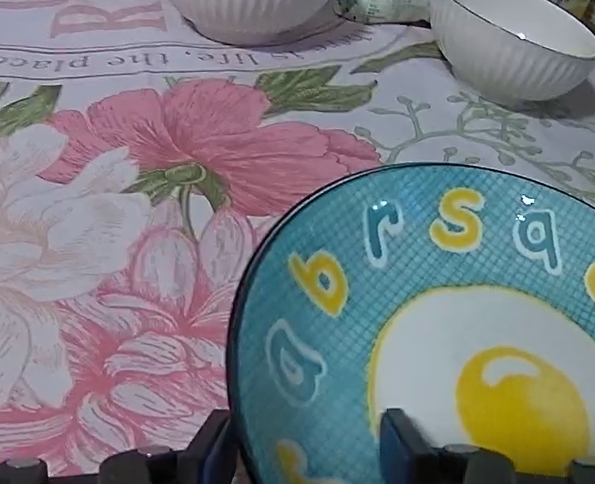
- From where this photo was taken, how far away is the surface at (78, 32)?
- 34.0 cm
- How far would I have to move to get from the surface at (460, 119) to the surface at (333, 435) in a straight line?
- 23.7 cm
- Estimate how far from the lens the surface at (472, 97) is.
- 36.5 cm
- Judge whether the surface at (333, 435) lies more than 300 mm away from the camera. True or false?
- false
